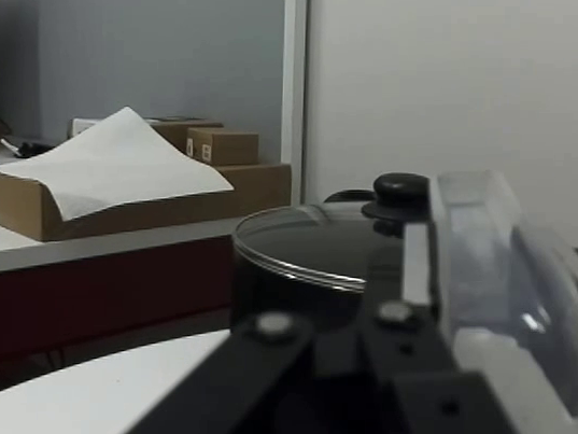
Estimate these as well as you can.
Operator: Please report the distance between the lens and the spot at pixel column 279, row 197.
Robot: Approx. 123.2 centimetres.
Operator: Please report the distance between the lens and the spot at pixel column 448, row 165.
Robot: Approx. 109.5 centimetres.
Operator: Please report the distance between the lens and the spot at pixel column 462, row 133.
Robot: Approx. 107.0 centimetres.
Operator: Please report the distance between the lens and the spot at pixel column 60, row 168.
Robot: Approx. 106.5 centimetres.
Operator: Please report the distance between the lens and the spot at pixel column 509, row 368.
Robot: Approx. 13.7 centimetres.
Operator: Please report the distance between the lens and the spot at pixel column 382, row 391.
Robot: Approx. 10.7 centimetres.
